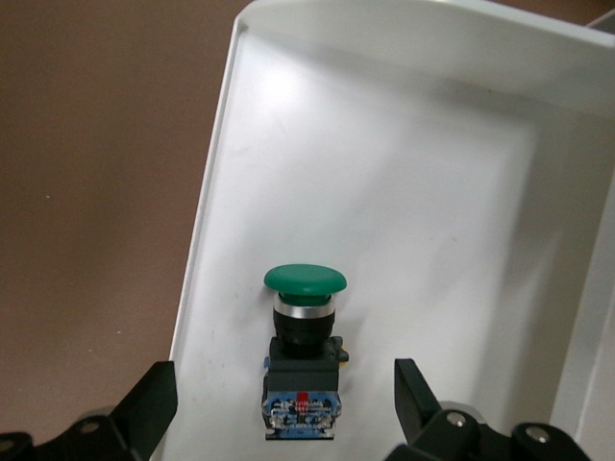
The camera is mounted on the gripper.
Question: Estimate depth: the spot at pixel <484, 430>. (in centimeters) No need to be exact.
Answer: Around 10cm

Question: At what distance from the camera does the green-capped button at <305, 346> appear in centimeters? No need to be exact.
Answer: Around 17cm

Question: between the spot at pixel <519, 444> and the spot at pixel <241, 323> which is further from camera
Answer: The spot at pixel <241, 323>

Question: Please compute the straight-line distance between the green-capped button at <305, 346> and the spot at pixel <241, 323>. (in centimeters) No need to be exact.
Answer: Around 4cm

